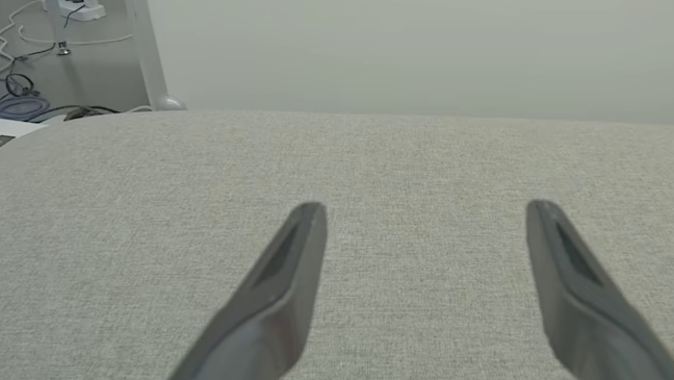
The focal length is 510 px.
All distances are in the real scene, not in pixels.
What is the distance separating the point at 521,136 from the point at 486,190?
0.331 feet

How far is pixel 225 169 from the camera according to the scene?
38.6cm

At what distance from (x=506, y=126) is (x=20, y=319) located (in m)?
0.378

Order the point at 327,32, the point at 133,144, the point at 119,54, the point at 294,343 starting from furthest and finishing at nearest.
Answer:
the point at 119,54, the point at 327,32, the point at 133,144, the point at 294,343

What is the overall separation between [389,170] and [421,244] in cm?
8.4

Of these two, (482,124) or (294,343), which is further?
(482,124)

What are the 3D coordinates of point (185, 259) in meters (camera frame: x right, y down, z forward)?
(-0.087, 0.041, 0.310)

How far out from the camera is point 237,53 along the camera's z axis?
69.3 cm

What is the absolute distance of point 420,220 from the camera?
12.85 inches

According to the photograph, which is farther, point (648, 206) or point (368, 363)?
point (648, 206)

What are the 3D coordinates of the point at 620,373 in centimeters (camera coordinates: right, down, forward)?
(3.8, 2.5, 6.4)

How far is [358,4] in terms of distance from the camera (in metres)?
0.627

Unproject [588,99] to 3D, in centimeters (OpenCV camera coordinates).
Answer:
(34.5, -12.5, 65.8)

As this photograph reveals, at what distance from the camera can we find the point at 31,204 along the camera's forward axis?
0.372 metres

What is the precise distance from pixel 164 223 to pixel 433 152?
0.200m

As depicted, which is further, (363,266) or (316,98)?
(316,98)

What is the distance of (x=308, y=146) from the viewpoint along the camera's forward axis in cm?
41.4

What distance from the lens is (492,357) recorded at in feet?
0.799

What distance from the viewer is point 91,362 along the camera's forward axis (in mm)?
259

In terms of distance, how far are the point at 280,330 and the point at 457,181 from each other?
298 mm

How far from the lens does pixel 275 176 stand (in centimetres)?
37.5

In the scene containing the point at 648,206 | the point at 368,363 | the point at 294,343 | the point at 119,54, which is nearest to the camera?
the point at 294,343

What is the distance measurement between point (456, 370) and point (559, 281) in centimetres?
17.7
